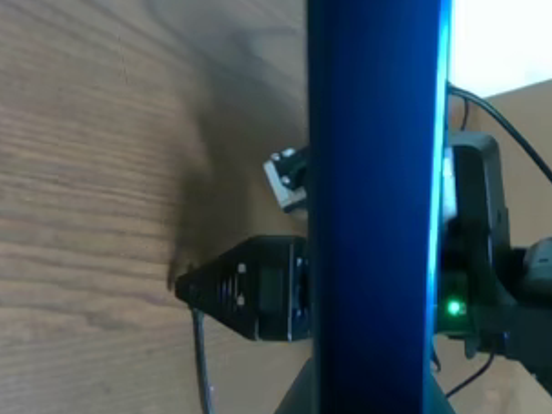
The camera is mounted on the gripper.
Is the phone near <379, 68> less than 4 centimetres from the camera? No
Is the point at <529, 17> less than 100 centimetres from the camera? Yes
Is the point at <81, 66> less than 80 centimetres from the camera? Yes
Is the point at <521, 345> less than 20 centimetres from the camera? No
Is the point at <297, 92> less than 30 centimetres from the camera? No
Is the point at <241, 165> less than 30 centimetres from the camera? No
